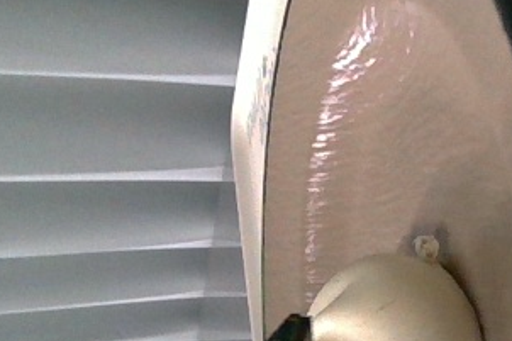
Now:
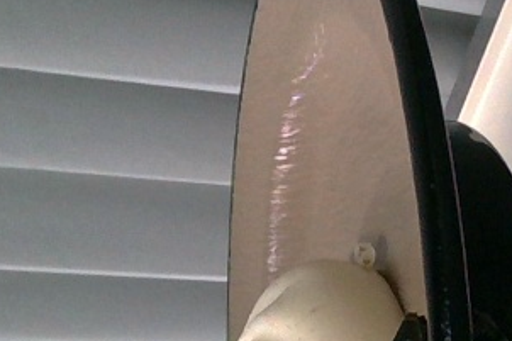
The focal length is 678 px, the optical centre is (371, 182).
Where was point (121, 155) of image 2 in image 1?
out of view
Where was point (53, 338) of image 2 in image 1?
out of view
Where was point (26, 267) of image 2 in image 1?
out of view
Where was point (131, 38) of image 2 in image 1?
out of view
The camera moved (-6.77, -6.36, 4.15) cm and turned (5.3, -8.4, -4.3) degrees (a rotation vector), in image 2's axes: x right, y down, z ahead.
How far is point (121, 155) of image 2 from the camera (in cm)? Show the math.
Match in image 1: out of view, so can't triangulate
Depth by eye ≈ 59.6 cm
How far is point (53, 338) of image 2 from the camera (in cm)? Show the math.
Match in image 1: out of view, so can't triangulate
Depth by eye ≈ 78.1 cm
